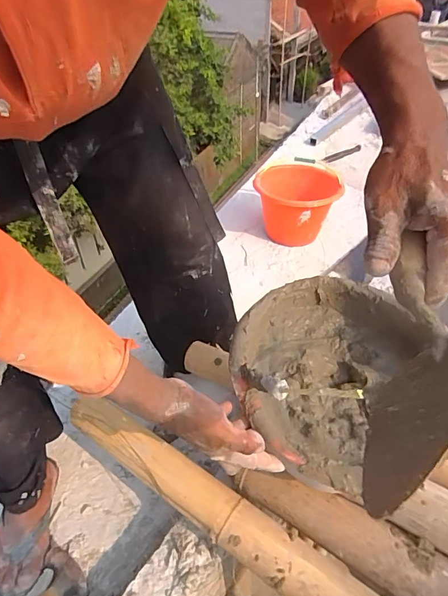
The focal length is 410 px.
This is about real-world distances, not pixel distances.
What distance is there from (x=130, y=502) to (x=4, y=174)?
619 mm

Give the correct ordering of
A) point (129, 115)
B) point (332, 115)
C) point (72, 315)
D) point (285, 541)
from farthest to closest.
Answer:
point (332, 115)
point (285, 541)
point (129, 115)
point (72, 315)

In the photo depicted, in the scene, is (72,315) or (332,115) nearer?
(72,315)

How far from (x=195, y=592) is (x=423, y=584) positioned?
323mm

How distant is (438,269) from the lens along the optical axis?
28.6 cm

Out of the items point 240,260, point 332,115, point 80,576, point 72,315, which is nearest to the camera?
point 72,315

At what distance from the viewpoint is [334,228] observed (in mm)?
1473

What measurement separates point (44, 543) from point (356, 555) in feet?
1.702

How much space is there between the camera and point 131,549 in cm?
72.5

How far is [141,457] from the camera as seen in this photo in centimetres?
67.6

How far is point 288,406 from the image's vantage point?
509mm

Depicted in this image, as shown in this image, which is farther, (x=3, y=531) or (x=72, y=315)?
(x=3, y=531)

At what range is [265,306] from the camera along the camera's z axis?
601 millimetres

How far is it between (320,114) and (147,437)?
208.8 cm

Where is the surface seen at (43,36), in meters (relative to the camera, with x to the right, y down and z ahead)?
(-0.098, -0.143, 0.225)

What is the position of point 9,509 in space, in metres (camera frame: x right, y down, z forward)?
(-0.374, 0.368, 0.714)

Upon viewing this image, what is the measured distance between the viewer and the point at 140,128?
1.745 ft

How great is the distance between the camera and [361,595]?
52.3cm

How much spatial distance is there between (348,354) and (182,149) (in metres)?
0.380

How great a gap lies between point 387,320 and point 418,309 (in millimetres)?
292

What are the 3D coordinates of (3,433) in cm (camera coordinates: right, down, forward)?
(-33.1, 20.3, 61.7)

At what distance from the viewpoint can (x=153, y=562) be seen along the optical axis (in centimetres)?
65.0
